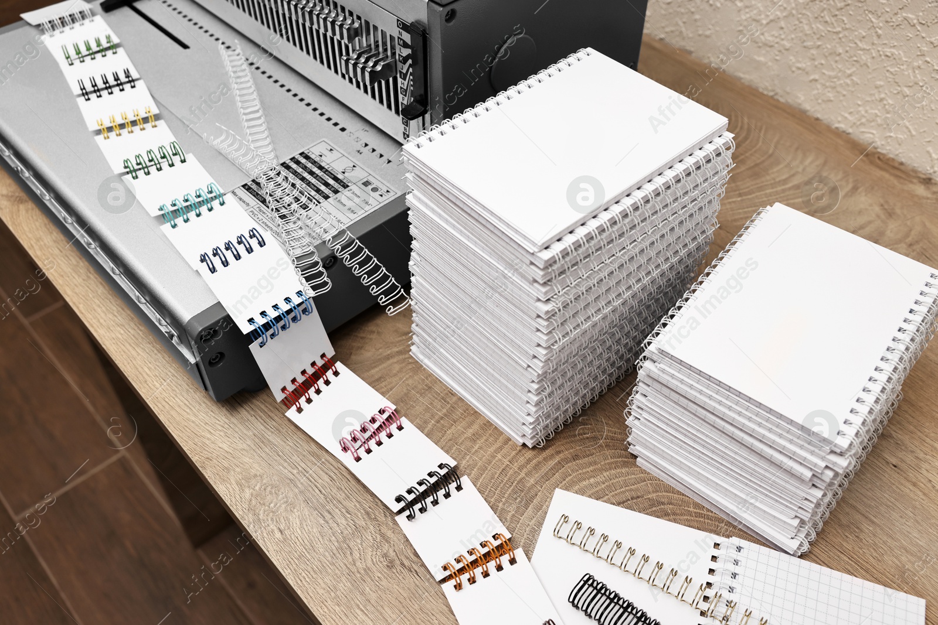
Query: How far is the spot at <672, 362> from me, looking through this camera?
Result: 0.646 m.
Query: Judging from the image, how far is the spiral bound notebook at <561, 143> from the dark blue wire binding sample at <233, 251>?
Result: 0.225 m.
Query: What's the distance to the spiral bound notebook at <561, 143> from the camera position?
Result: 0.668 m.
